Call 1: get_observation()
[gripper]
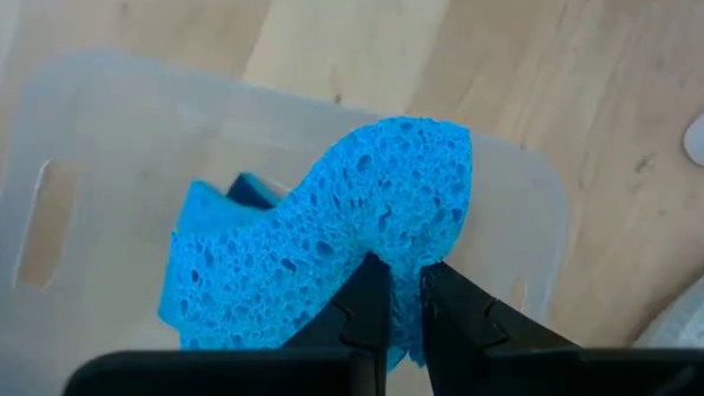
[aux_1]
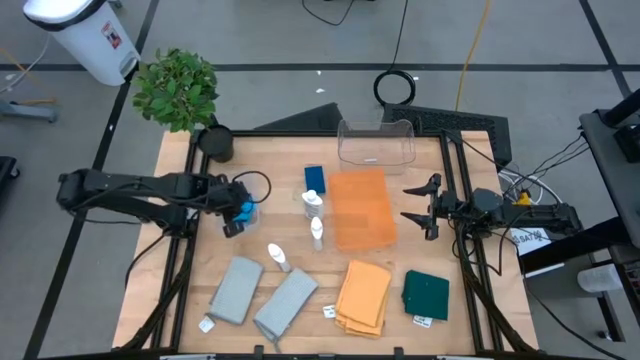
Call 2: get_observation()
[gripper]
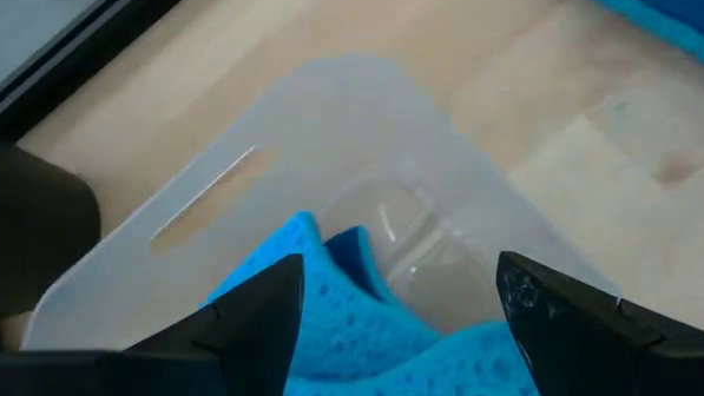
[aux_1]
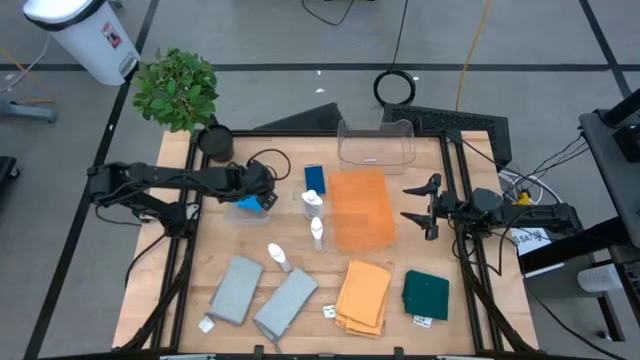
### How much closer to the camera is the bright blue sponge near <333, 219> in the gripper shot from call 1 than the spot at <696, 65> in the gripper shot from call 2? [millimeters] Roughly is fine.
57

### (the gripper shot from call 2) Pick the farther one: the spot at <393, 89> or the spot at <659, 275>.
spot at <393, 89>

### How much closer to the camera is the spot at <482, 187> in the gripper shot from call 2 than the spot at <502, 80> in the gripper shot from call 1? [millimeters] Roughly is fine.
31

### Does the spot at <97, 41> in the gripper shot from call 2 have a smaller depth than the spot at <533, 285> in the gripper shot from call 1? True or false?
false

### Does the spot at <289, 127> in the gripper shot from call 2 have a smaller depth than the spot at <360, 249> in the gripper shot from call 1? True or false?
false

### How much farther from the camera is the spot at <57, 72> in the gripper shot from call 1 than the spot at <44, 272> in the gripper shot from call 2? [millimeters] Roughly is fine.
43

